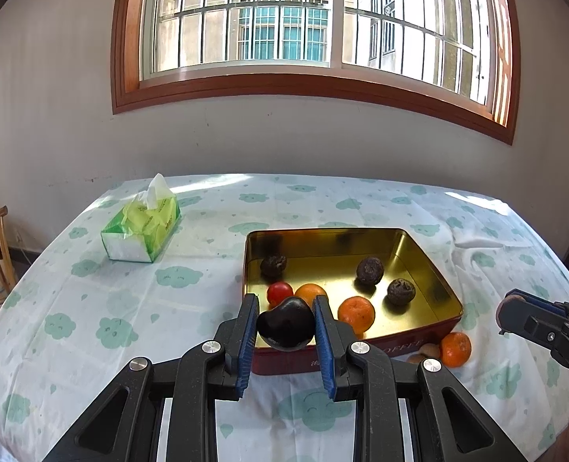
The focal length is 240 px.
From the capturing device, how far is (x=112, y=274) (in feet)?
0.981

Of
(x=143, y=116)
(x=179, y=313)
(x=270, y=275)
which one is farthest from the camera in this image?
(x=143, y=116)

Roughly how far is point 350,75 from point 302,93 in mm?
205

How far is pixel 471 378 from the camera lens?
17.1cm

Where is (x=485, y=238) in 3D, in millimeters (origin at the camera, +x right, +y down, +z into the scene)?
(449, 13, 408)

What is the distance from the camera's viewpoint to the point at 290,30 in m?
0.680

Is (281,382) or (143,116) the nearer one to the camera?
(281,382)

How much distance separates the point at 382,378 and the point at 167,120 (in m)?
0.835

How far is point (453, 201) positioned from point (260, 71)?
70.1cm

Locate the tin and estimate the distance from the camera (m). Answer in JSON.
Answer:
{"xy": [422, 255], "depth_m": 0.291}

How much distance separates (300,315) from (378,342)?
0.124 metres

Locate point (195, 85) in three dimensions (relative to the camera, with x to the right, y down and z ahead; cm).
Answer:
(-26.6, -43.9, 60.4)

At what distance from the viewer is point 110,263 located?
319 mm

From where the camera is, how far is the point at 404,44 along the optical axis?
671 mm

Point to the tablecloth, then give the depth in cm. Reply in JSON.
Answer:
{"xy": [133, 286], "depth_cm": 28.5}

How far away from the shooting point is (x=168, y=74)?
25.74 inches

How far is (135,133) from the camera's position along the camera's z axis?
678 mm

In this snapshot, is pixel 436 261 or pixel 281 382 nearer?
pixel 281 382

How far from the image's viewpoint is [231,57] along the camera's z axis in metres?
0.740
